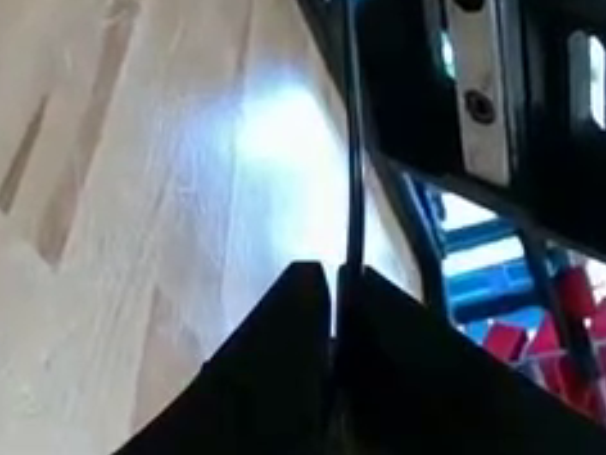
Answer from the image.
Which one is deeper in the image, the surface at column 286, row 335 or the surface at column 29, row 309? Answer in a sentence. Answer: My answer is the surface at column 29, row 309.
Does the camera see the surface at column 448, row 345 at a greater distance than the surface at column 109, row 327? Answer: No
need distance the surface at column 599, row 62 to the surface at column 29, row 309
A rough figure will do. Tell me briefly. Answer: Roughly 14 centimeters.
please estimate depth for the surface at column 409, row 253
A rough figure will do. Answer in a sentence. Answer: I'd say 73 centimeters.
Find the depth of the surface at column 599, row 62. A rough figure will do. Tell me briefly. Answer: 13 centimeters, roughly.
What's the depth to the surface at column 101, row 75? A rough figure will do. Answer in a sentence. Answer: It's roughly 27 centimeters from the lens.
